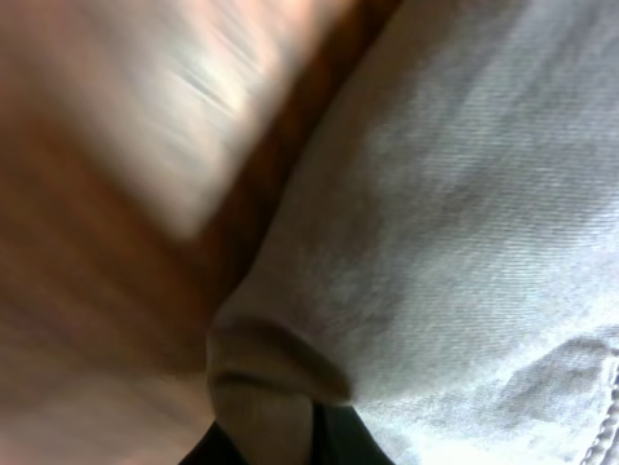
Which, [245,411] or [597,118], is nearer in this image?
[245,411]

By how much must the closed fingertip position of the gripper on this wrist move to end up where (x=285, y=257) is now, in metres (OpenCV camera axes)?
(0.000, -0.029, -0.011)

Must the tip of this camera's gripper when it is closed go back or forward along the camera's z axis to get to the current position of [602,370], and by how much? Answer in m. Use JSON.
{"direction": "forward", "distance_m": 0.043}

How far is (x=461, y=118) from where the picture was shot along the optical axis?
0.08 metres

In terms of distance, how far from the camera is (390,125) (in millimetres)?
77

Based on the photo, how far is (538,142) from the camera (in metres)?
0.09

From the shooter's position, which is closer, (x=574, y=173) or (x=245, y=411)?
(x=245, y=411)

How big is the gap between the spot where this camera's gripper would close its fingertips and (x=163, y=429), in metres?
0.03

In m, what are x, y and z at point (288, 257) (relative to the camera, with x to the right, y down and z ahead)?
(-0.004, 0.005, 0.084)

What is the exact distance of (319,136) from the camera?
0.260 feet

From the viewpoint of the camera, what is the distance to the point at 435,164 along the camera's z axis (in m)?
0.08

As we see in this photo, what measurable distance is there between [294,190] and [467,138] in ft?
0.12

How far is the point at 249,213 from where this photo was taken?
0.08 m

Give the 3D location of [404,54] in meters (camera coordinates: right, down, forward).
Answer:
(0.016, -0.031, 0.073)

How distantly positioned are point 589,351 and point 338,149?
0.11 meters

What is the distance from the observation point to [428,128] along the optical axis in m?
0.08

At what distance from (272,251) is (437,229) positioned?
34 mm

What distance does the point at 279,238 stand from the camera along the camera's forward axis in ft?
0.27

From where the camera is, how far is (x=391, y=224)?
8.4cm

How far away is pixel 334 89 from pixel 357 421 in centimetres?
5.7

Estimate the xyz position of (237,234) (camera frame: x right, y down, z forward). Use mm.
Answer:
(-14, 0, 81)

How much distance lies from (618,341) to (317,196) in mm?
118

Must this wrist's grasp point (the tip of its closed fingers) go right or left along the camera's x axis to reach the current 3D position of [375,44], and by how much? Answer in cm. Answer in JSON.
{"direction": "right", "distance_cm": 1.7}
